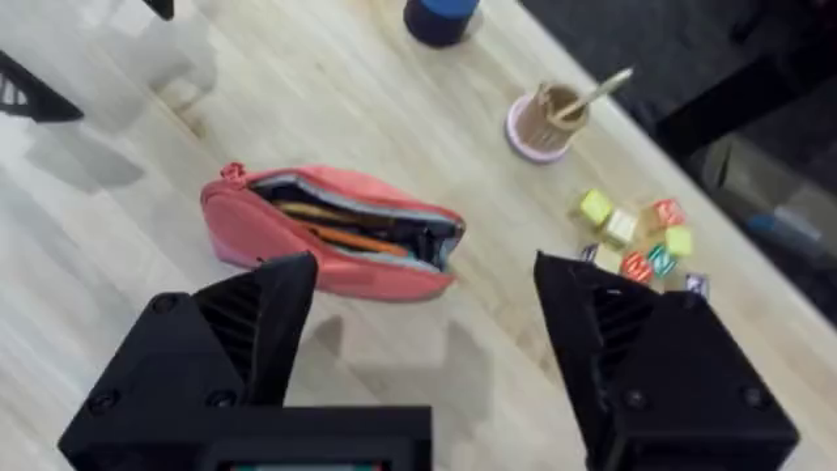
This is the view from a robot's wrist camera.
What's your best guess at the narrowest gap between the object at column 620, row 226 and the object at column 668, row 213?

roughly 30 mm

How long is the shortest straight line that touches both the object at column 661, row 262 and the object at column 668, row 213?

roughly 22 mm

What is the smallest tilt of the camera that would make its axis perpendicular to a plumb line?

roughly 71°

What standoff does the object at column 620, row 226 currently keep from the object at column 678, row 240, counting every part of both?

roughly 37 mm

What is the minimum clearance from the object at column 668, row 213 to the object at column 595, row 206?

roughly 54 mm

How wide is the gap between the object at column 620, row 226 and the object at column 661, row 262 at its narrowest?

roughly 26 mm

